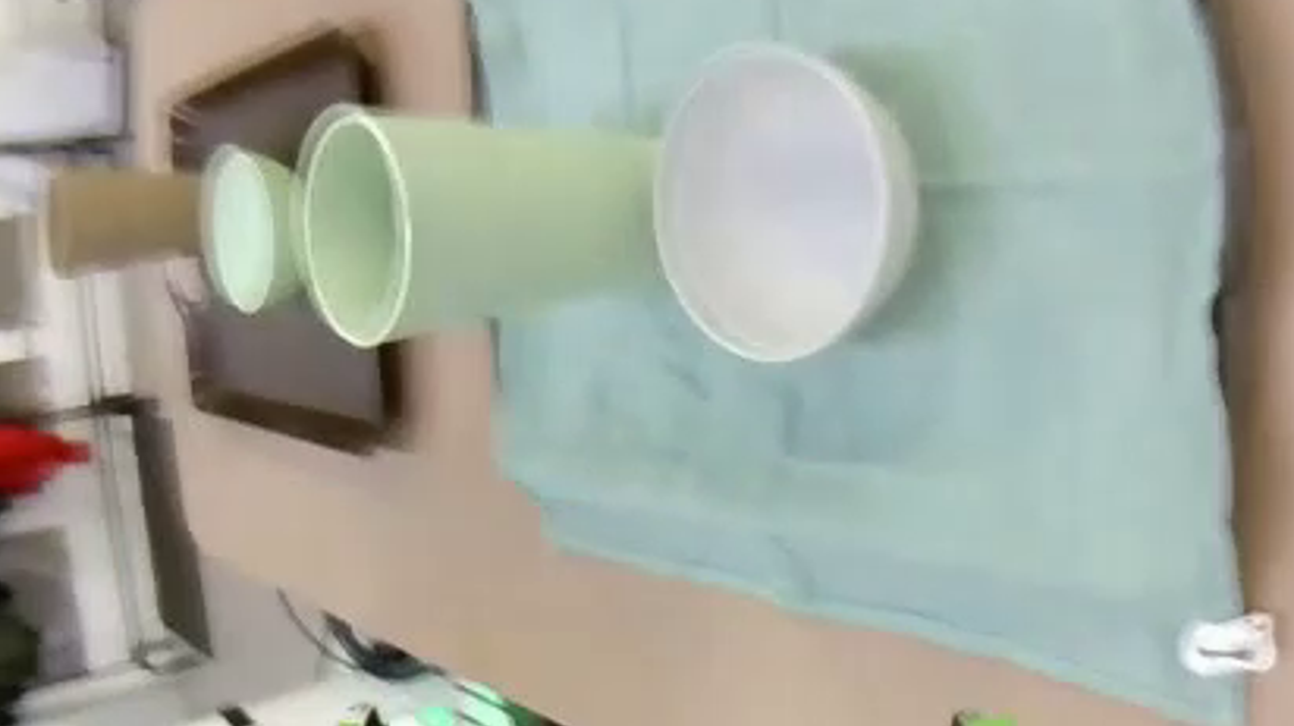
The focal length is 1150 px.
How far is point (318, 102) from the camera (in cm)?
76.3
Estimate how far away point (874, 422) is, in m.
0.439
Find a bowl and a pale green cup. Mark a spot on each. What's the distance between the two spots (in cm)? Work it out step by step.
Bowl: pixel (783, 180), depth ≈ 44.1 cm
Pale green cup: pixel (441, 224), depth ≈ 39.3 cm
Offset in the image plane ≈ 12.9 cm
Depth offset = 44.1 - 39.3 = 4.8 cm
Distance = √(offset in the image plane² + depth offset²) = √(12.9² + 4.8²) = 13.8 cm
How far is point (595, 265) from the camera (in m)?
0.459
